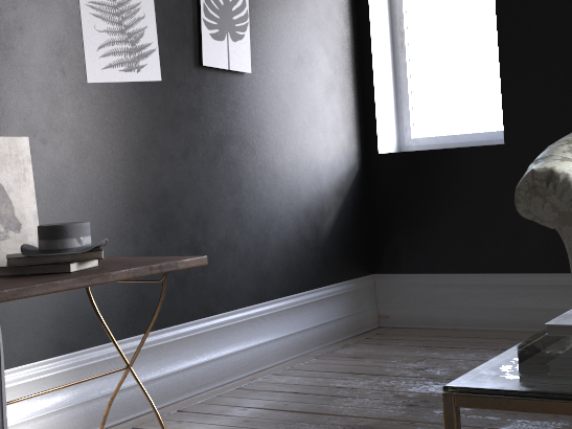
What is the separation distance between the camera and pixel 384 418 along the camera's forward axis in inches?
144

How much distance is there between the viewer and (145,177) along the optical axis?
4.12 m

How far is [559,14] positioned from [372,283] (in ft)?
6.50

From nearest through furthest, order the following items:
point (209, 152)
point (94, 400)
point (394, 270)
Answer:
1. point (94, 400)
2. point (209, 152)
3. point (394, 270)

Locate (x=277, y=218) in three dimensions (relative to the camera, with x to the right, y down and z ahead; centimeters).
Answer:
(-4, 2, 498)

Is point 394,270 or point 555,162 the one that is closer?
point 555,162

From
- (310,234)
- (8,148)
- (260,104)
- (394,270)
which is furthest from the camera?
(394,270)

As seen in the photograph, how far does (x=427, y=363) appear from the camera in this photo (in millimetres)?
4616

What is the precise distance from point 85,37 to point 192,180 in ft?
2.92

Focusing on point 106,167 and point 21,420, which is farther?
point 106,167

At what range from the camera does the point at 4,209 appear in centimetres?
309

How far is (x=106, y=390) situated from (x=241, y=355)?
3.00 feet

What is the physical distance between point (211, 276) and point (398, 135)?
206cm

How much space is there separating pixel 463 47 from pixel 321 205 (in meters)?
1.43

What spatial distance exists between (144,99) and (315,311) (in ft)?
5.64

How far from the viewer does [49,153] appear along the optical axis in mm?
3661

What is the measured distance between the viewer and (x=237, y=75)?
4.72 m

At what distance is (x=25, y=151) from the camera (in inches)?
125

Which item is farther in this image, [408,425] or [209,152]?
[209,152]

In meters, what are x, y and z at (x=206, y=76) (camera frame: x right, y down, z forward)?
(-0.39, -0.67, 4.50)

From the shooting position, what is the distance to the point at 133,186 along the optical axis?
4.05m

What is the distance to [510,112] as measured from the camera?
5.30 m

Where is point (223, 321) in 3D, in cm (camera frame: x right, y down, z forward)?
(-30, 51, 453)
